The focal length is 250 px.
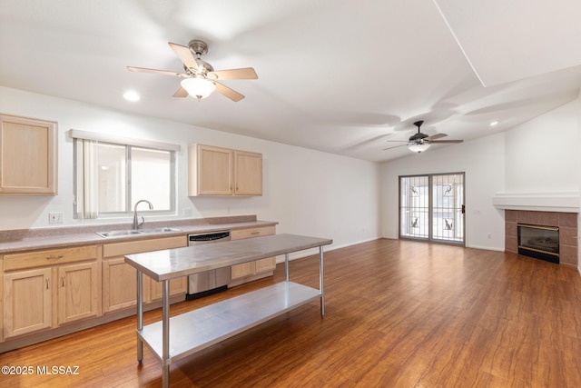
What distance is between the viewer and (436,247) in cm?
654

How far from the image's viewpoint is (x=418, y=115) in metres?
4.15

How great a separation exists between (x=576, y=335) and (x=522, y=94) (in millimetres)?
3224

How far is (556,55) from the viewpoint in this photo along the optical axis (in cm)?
230

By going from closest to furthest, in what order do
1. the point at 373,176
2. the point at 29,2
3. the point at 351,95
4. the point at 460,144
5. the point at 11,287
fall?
1. the point at 29,2
2. the point at 11,287
3. the point at 351,95
4. the point at 460,144
5. the point at 373,176

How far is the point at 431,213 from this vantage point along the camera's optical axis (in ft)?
23.8

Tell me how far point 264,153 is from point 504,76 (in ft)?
11.7

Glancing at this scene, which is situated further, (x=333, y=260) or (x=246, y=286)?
(x=333, y=260)

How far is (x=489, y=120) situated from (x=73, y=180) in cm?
677

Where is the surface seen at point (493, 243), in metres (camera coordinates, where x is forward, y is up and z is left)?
(6.21, -1.22, -4.95)

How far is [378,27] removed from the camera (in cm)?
199

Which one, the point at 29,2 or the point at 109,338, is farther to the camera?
the point at 109,338

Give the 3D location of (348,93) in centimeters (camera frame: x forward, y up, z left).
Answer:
(312, 124, -71)

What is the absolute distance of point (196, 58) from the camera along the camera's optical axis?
6.65 feet

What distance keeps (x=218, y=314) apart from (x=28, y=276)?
166 centimetres

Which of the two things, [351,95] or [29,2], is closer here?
[29,2]

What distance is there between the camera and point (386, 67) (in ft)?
8.51

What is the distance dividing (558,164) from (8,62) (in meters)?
8.09

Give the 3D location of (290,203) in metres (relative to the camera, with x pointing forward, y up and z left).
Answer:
(5.39, -0.19, -0.01)

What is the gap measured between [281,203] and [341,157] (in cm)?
249

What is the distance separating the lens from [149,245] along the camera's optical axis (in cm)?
288

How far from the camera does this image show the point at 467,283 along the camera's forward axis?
3846 mm

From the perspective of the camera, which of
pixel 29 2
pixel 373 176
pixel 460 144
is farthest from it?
pixel 373 176
